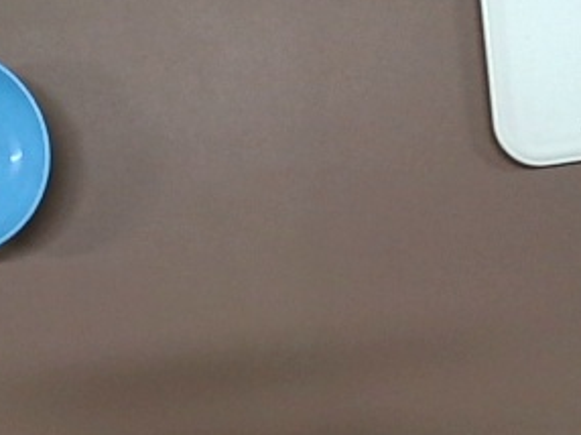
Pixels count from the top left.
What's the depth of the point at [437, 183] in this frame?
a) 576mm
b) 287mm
a)
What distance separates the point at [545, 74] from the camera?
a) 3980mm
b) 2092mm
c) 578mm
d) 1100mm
c)
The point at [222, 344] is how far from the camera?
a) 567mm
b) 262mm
a)
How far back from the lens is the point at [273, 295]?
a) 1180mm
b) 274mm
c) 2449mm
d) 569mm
d)
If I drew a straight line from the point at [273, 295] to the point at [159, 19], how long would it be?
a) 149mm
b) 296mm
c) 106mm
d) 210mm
d)
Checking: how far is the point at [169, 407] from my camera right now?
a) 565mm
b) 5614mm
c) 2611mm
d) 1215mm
a)
